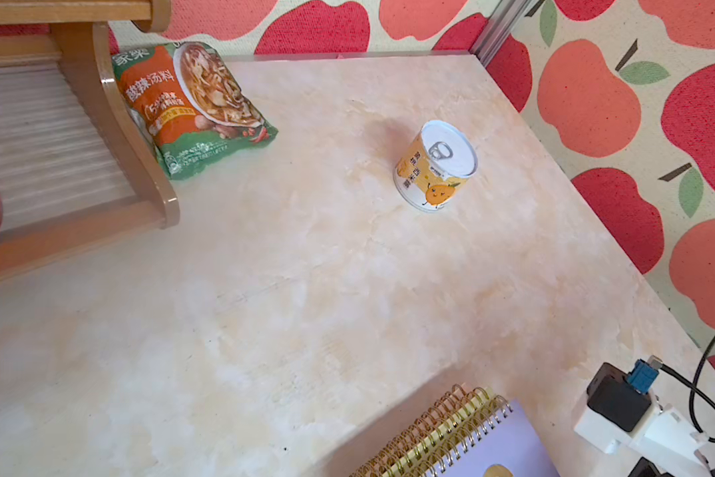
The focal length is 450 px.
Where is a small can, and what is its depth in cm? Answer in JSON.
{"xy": [437, 165], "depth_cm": 46.5}
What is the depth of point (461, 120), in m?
0.647
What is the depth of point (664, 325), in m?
0.627
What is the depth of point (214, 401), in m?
0.311
